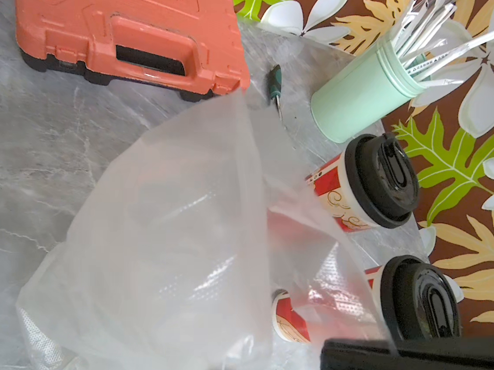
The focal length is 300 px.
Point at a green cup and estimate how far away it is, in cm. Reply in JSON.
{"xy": [372, 87], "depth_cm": 45.7}
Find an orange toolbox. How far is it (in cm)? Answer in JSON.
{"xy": [141, 23], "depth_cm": 33.2}
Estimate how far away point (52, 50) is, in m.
0.292
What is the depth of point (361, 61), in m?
0.468
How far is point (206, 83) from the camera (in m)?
0.371
